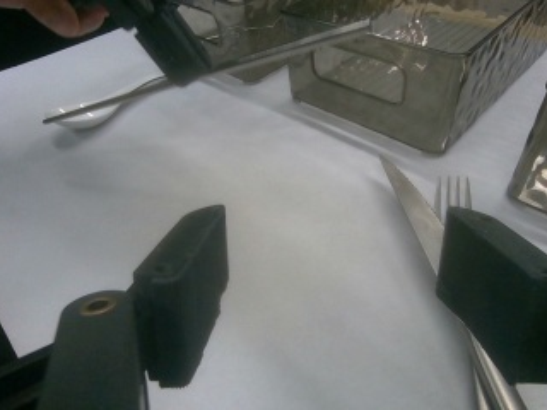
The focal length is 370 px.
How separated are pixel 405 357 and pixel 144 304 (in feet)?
0.47

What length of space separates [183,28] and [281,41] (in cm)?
16.8

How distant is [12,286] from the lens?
9.17 inches

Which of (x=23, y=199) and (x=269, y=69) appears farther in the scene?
(x=269, y=69)

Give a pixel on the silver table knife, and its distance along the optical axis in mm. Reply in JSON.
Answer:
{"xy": [417, 219], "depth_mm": 211}

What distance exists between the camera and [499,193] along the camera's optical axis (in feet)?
0.76

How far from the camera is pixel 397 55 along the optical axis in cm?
23.3

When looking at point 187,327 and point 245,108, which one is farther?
point 245,108

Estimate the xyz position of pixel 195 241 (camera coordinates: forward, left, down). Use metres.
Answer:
(0.080, 0.016, 0.008)

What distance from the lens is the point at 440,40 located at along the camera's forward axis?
390 mm

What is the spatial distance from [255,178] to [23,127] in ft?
0.80

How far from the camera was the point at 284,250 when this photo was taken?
8.81 inches

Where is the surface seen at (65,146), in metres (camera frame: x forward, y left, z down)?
(0.333, 0.178, -0.051)

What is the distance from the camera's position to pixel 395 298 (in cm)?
19.1

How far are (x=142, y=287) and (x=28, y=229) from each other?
24.4 cm

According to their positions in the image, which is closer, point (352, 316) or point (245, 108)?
point (352, 316)

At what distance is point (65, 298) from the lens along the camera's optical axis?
22.0 cm

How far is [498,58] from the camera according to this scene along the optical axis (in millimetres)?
252
